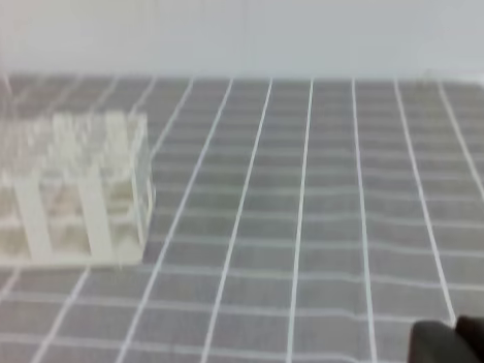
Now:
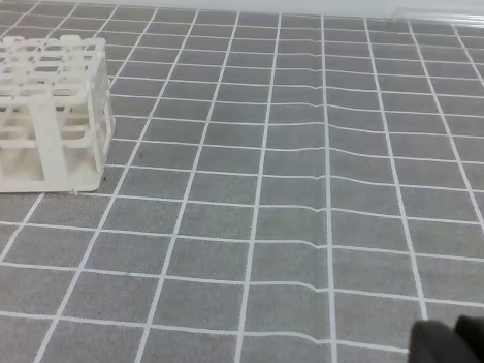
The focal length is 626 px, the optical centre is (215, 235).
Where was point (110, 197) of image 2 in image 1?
[153, 271]
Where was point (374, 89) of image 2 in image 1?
[407, 154]
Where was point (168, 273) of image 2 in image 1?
[212, 348]
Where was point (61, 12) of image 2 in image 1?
[102, 87]
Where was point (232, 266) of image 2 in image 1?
[275, 339]
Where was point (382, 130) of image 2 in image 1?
[418, 196]
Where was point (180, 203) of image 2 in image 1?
[221, 274]
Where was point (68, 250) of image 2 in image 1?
[114, 325]
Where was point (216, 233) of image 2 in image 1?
[257, 305]
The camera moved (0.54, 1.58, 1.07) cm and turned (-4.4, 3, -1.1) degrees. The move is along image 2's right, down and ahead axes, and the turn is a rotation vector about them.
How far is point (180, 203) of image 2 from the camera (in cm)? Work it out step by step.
Match in image 1: (221, 274)
Lens distortion: small
Corrected for the turn = (221, 274) rotated by (4.4, -3, 1.1) degrees = (188, 226)
Shift in y = 226 - 203 = 23 px
Pixels from centre = 226 - 235 = -9 px
Depth = (focal length * move down - pixels from centre * move ahead) / shift = (626 * 1.58 - (-9) * 1.07) / 23 = (989.08 - (-9.63)) / 23 = 998.71 / 23 = 43.4 cm
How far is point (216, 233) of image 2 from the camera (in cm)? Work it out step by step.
Match in image 1: (257, 305)
Lens distortion: small
Corrected for the turn = (257, 305) rotated by (4.4, -3, 1.1) degrees = (223, 257)
Shift in y = 257 - 233 = 24 px
Pixels from centre = 257 - 235 = 22 px
Depth = (focal length * move down - pixels from centre * move ahead) / shift = (626 * 1.58 - 22 * 1.07) / 24 = (989.08 - 23.54) / 24 = 965.54 / 24 = 40.2 cm
